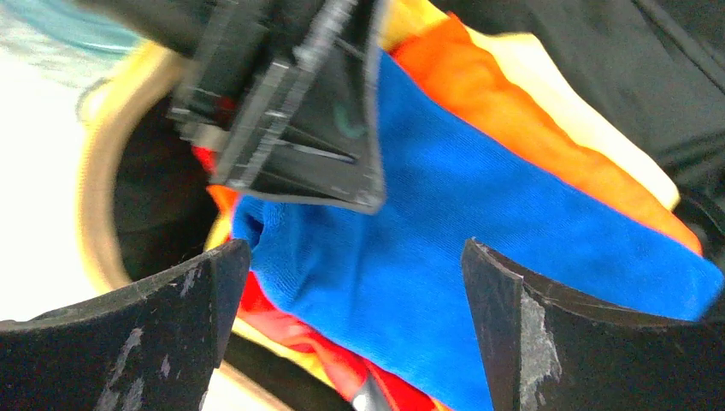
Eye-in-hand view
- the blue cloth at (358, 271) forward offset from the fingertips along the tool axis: 2.5 cm
